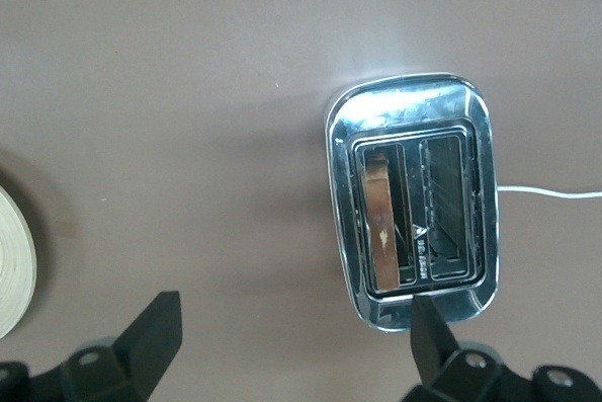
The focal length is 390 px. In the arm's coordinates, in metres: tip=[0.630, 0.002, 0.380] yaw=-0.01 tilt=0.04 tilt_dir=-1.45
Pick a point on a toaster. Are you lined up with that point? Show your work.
Toaster: pixel (345, 179)
Spot straight below the gripper: (314, 161)
Offset right in the picture ≈ 0.032 m
Offset up in the picture ≈ 0.010 m (measured in the arm's xy plane; from this camera angle, the point appears below the landing spot)
Picture right, in the arm's axes = (cos(yaw), sin(yaw)) = (cos(-0.01), sin(-0.01)) = (1.000, -0.010)
Picture up, in the arm's axes = (-sin(yaw), cos(yaw)) = (0.010, 1.000)
Move = offset right · picture right + offset up · picture up = 0.032 · (1.000, -0.010) + 0.010 · (0.010, 1.000) = (0.032, 0.010) m
Target = tip + move = (0.630, 0.002) + (0.032, 0.010) = (0.662, 0.012) m
Length of the move = √(0.032² + 0.010²) = 0.034 m
Lined up (within 0.02 m)? 0.034 ≥ 0.02, so no
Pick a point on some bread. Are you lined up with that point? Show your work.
Bread: pixel (381, 221)
Spot straight below the gripper: (314, 161)
Offset right in the picture ≈ 0.058 m
Offset up in the picture ≈ -0.014 m
Picture right, in the arm's axes = (cos(yaw), sin(yaw)) = (cos(-0.01), sin(-0.01)) = (1.000, -0.010)
Picture up, in the arm's axes = (-sin(yaw), cos(yaw)) = (0.010, 1.000)
Move = offset right · picture right + offset up · picture up = 0.058 · (1.000, -0.010) + (-0.014) · (0.010, 1.000) = (0.058, -0.015) m
Target = tip + move = (0.630, 0.002) + (0.058, -0.015) = (0.688, -0.013) m
Length of the move = √(0.058² + (-0.015)²) = 0.060 m
Lined up (within 0.02 m)? 0.060 ≥ 0.02, so no
